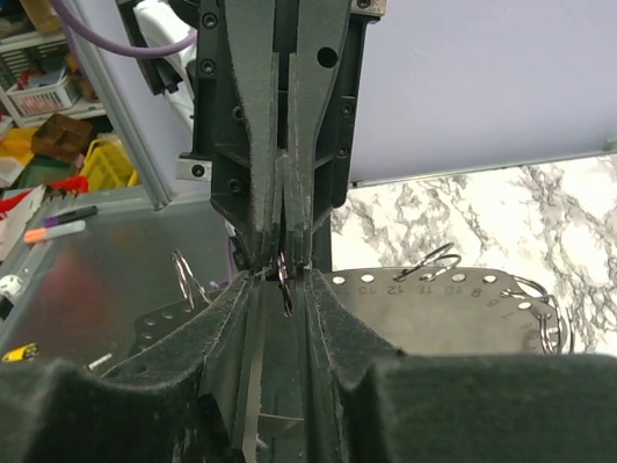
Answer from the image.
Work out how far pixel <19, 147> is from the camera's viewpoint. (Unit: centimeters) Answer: 209.7 centimeters.
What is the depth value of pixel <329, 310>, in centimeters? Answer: 10.1 centimeters.
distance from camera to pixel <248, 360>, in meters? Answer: 0.112 meters.
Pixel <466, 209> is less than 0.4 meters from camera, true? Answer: No.
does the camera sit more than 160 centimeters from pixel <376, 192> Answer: No.
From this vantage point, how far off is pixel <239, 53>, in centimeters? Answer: 16.0 centimeters.
